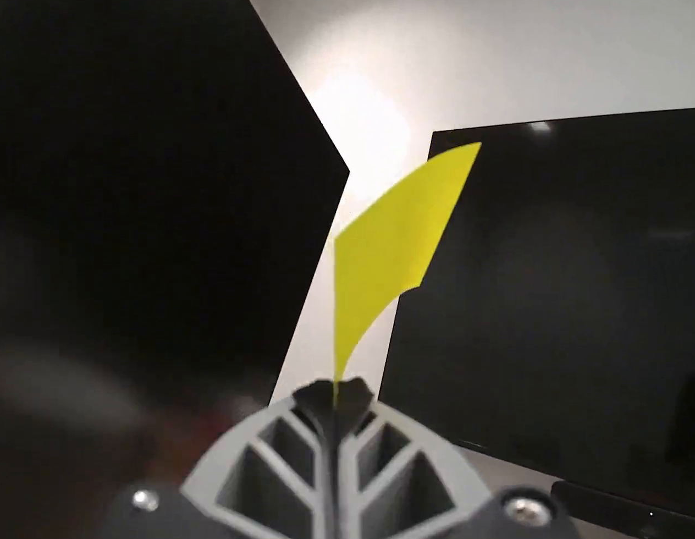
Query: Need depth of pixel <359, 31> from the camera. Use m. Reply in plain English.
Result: Its depth is about 2.39 m.
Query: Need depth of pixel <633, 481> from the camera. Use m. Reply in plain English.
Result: Its depth is about 1.16 m.
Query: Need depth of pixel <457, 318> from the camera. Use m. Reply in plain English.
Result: Its depth is about 1.55 m.
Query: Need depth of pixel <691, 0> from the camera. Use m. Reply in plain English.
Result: Its depth is about 1.44 m.
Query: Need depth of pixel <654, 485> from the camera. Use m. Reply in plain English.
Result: Its depth is about 1.13 m.
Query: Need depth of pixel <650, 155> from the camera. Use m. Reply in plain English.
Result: Its depth is about 1.30 m.
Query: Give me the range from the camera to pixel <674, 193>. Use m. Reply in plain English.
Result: Roughly 1.24 m.
